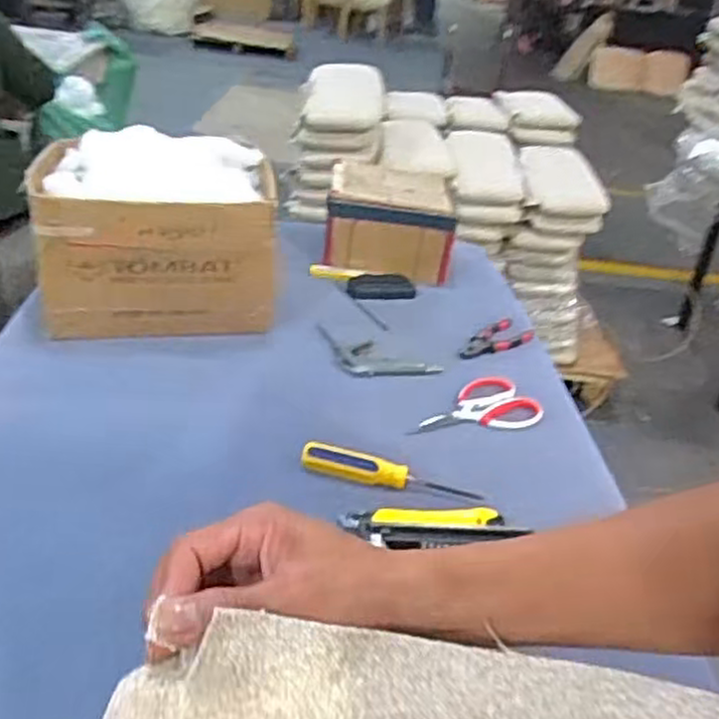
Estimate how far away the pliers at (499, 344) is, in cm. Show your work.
Edge pixels: (462, 359), (531, 329)
Actual size across the view: about 11.1 cm
Size in the image = sqrt((531 - 462)^2 + (359 - 329)^2) = 75 px
Focal length: about 750 px
Depth = focal length * actual size / size in the image = 750 * 11.1 / 75 = 111.0 cm
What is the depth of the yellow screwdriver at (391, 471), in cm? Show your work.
Edge pixels: (301, 452), (483, 498)
Actual size across the view: about 19.9 cm
Size in the image = sqrt((483 - 301)^2 + (498 - 452)^2) = 188 px
Depth = focal length * actual size / size in the image = 750 * 19.9 / 188 = 79.4 cm
